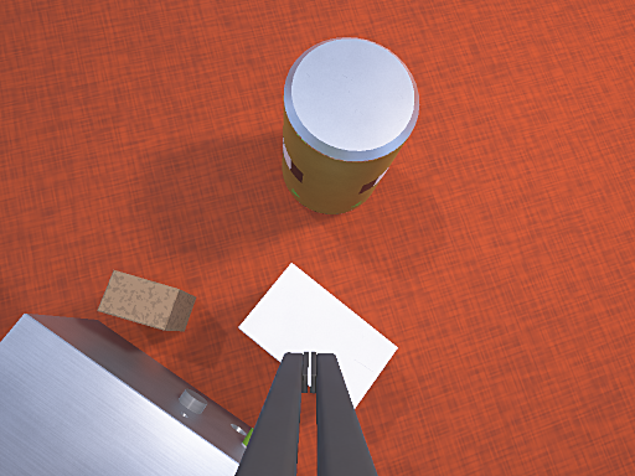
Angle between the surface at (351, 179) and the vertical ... 0°
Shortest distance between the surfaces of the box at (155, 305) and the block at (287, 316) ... 41 mm
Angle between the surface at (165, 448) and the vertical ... 90°
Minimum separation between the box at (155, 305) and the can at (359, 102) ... 100 mm
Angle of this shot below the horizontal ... 76°
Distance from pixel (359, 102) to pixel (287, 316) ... 125 mm
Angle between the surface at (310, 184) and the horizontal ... 90°
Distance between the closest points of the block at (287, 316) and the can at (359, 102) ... 52 mm
